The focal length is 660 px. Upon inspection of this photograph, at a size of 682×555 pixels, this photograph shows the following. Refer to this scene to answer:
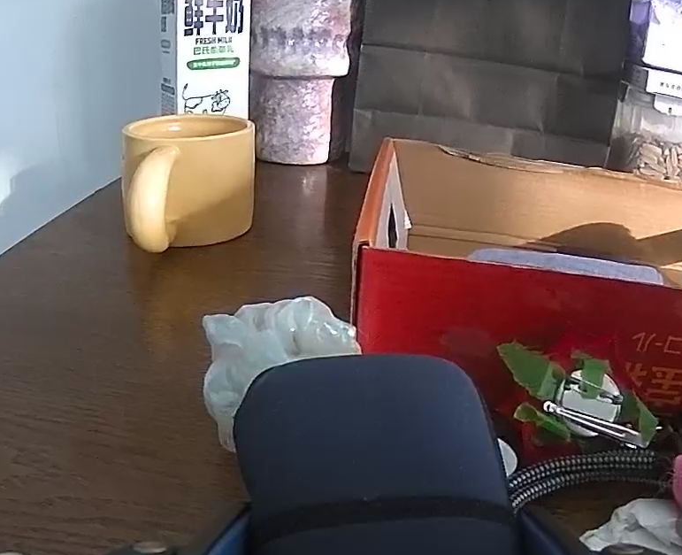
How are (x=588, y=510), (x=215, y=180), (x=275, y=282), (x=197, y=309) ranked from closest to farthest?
(x=588, y=510) → (x=197, y=309) → (x=275, y=282) → (x=215, y=180)

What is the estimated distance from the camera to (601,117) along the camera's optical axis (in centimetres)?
59.7

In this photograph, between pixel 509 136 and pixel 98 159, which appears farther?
pixel 98 159

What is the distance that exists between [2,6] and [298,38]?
1.537 feet

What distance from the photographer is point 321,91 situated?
2.133ft

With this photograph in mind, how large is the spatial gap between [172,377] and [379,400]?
0.182 m

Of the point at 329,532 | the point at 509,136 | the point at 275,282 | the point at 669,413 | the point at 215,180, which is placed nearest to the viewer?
the point at 329,532

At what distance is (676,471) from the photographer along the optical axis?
0.206 metres

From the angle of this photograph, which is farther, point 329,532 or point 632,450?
point 632,450

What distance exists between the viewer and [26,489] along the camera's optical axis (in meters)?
0.220

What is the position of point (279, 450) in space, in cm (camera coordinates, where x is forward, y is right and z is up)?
(13.3, -1.3, -3.6)

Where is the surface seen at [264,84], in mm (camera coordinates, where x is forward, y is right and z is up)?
(651, -78, 197)

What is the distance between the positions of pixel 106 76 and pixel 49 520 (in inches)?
27.38

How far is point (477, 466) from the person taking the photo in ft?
0.421

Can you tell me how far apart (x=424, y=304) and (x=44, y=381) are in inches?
7.06

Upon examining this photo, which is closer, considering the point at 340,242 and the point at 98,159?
the point at 340,242

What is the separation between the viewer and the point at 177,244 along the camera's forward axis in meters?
0.446

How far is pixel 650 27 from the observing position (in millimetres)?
535

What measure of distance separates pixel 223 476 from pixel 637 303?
176mm

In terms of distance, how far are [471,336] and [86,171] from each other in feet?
2.338

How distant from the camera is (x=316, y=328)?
232mm

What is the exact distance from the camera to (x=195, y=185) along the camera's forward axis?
1.406ft

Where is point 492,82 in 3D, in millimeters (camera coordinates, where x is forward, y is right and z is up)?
(611, 143, 191)
